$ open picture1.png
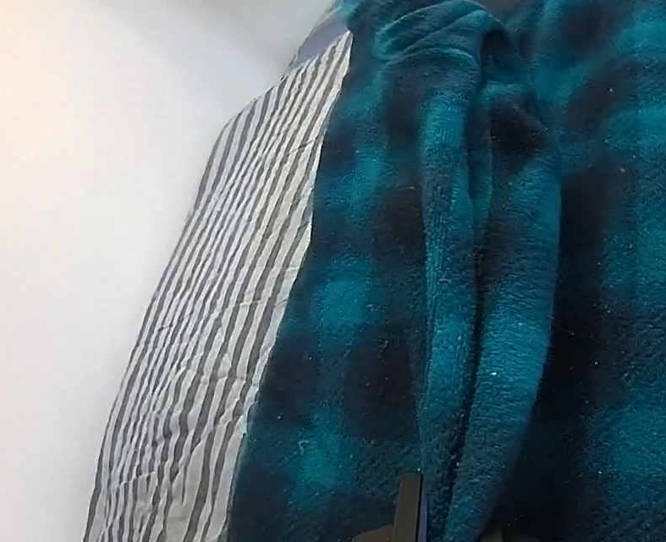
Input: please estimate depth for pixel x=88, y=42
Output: 60.1 centimetres.
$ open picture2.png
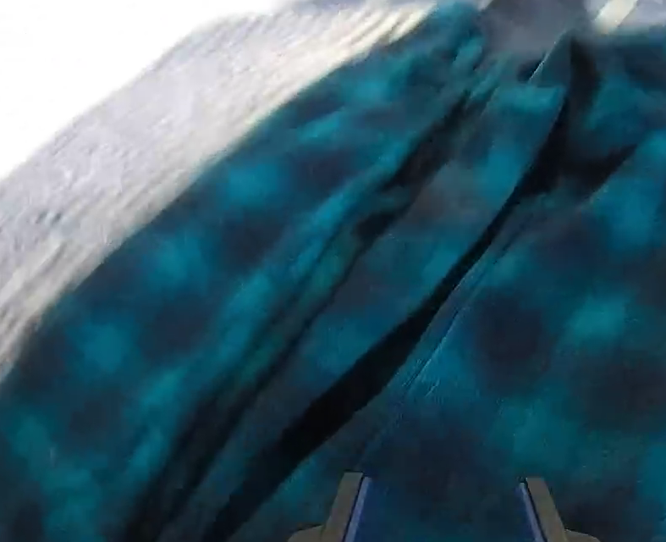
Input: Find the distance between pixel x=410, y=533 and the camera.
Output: 15.0 centimetres.
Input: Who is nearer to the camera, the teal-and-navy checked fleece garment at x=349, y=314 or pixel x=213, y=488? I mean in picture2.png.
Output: Pixel x=213, y=488.
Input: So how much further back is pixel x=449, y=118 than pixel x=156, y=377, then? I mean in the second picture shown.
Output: 10.3 centimetres.
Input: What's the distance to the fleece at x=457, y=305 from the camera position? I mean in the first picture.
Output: 12.2 centimetres.
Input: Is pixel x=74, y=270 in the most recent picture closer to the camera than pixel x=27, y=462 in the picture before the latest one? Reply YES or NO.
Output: YES.
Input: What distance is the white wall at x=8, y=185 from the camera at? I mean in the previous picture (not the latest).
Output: 52.0 centimetres.
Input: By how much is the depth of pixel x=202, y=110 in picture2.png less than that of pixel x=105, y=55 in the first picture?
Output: 15.7 centimetres.
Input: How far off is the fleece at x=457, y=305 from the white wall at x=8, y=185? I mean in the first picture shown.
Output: 58.4 centimetres.
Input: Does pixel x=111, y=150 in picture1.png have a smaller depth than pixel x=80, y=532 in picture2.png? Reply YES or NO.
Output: NO.
